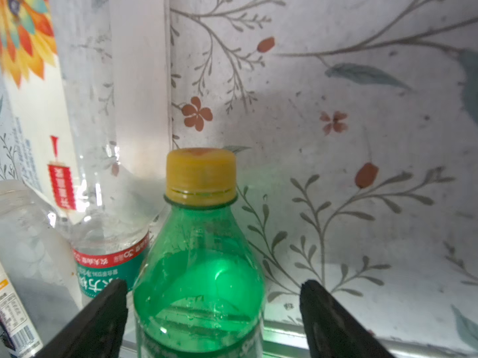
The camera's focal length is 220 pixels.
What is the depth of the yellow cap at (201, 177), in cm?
8.8
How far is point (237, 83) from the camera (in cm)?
11.2
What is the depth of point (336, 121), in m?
0.097
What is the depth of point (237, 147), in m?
0.119
